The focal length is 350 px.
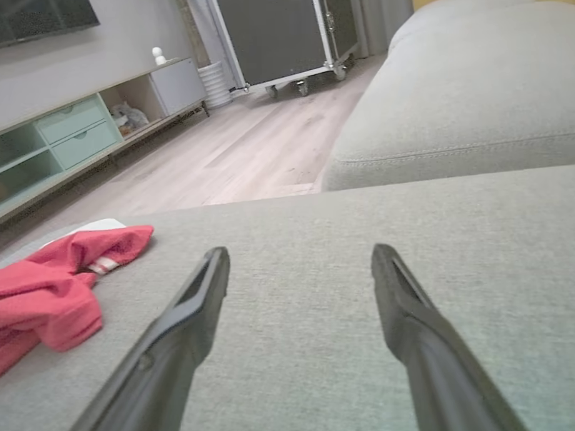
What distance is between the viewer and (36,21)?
2.093 m

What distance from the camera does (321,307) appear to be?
195mm

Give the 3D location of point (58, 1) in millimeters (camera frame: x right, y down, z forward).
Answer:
(-1430, -1340, 2221)

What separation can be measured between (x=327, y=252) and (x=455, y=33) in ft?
3.058

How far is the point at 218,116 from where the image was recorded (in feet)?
9.613

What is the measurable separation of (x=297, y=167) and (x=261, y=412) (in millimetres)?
1337

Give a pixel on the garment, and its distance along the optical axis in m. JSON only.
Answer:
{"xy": [3, 314], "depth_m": 0.230}

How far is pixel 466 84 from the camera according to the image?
52.9 cm

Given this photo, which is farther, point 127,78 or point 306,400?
point 127,78

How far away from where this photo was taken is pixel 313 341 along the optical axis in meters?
0.176

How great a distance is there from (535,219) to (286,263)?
0.524 feet

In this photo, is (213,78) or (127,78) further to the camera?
(213,78)

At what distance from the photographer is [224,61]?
136.94 inches

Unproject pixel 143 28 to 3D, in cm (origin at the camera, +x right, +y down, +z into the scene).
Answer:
(-115.9, -150.0, 288.5)

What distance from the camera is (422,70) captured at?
67.8 centimetres

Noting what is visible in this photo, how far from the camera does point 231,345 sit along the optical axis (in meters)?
0.192

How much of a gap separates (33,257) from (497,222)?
15.59 inches

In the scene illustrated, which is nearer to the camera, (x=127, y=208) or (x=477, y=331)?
(x=477, y=331)
